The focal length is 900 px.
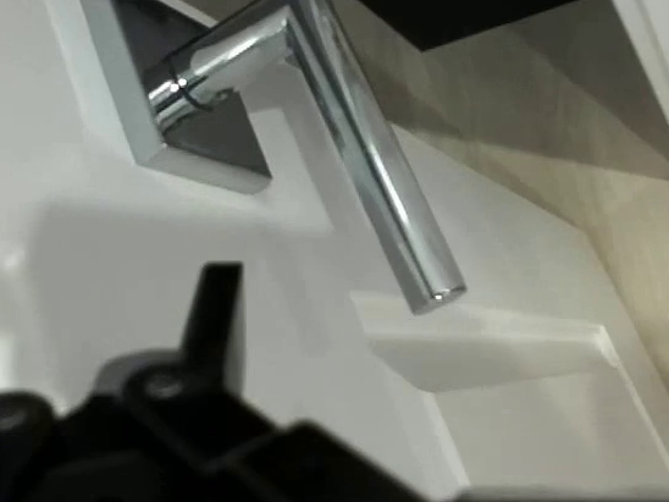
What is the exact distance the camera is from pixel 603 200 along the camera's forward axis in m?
1.148

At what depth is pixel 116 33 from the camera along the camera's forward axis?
281mm

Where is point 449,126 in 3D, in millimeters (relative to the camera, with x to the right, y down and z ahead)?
(161, -175, 1250)

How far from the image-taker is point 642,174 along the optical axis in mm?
1130

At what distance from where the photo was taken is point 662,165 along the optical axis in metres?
1.121

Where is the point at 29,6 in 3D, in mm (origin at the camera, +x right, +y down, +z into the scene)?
(-91, -73, 261)

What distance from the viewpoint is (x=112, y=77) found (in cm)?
27.9

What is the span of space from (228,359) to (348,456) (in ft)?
0.134

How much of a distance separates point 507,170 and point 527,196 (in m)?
0.047

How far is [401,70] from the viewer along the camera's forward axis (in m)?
1.292

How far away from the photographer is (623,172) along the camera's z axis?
3.740ft

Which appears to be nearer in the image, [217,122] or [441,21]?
[217,122]

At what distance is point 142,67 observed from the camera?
0.924ft

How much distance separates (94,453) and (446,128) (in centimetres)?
117.2

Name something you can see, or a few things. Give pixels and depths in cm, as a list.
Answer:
- handle [366,139]: 27.0 cm

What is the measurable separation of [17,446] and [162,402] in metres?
0.018
